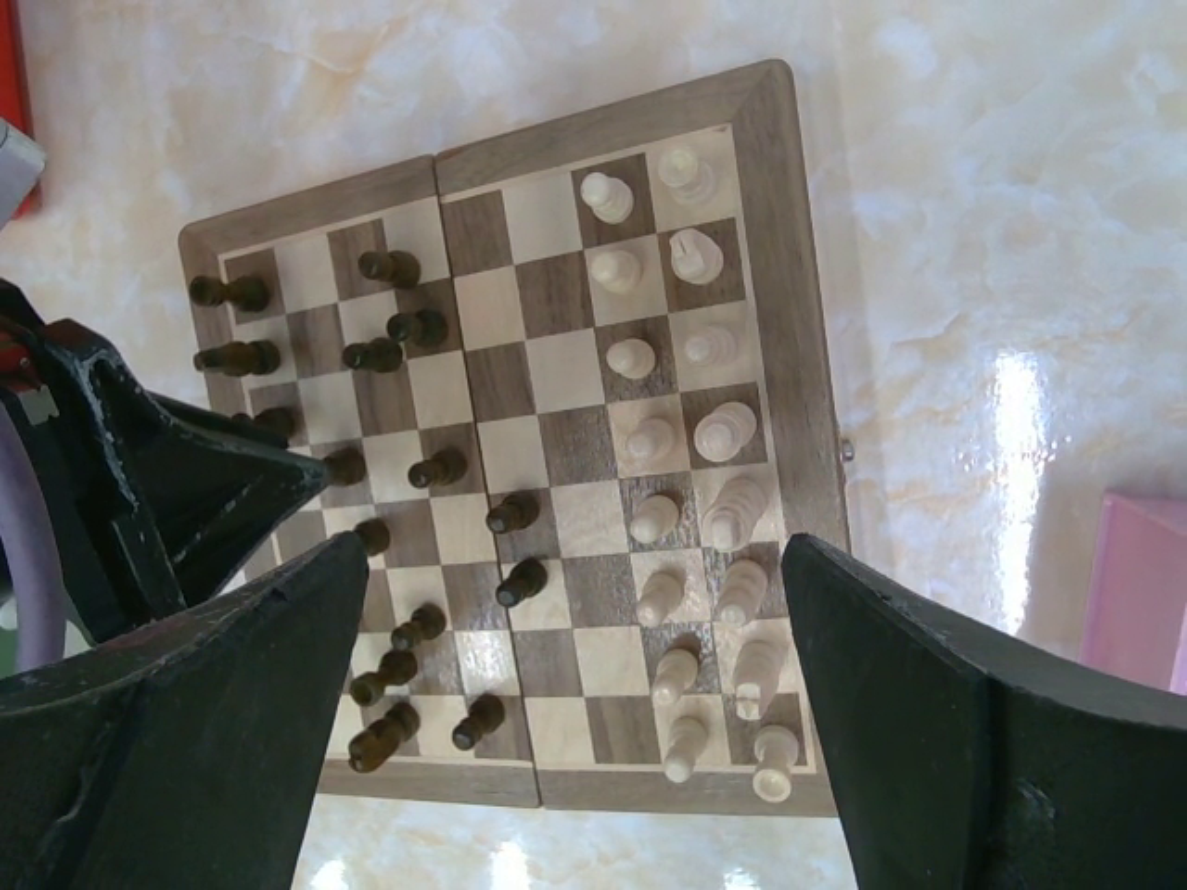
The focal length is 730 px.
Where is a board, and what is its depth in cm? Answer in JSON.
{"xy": [529, 399], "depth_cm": 30.1}
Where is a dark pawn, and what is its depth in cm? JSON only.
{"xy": [525, 583], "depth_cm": 29.6}
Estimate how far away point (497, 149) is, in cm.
29.1
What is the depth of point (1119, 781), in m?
0.06
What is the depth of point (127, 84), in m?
0.38
